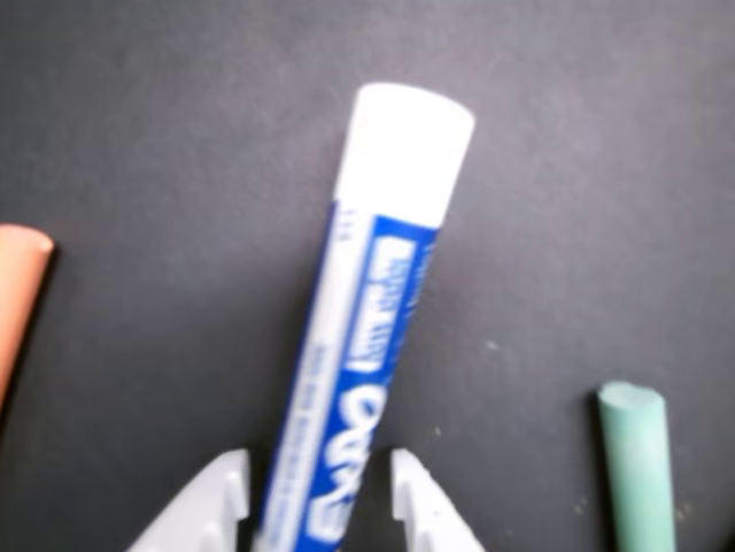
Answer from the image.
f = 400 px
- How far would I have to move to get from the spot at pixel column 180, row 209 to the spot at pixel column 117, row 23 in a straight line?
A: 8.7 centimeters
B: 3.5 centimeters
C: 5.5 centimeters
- B
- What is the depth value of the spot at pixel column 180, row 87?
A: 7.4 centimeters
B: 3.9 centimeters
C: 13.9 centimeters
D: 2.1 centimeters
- A
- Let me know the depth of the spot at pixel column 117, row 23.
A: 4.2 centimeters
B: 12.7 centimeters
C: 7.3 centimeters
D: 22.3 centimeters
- C
